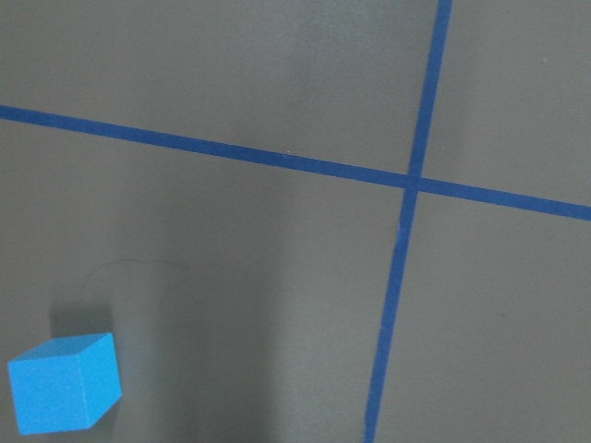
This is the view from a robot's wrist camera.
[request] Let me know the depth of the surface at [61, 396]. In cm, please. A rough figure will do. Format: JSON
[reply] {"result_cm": 27}
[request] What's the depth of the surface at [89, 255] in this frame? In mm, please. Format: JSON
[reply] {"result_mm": 328}
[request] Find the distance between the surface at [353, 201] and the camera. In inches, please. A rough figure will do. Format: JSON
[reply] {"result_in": 13}
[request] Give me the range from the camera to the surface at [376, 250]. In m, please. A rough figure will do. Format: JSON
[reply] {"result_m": 0.32}
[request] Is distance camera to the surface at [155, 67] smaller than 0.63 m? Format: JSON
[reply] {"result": true}
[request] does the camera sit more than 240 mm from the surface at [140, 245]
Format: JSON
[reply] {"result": true}
